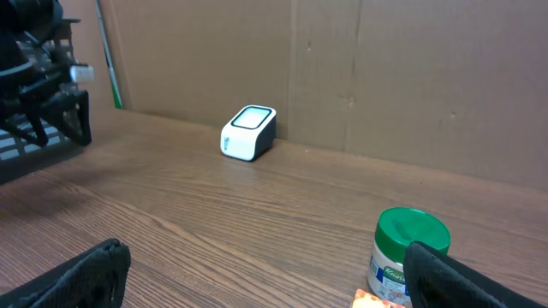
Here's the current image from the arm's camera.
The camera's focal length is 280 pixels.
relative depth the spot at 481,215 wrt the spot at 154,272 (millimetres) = 100
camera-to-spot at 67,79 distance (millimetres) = 405
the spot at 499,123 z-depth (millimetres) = 483
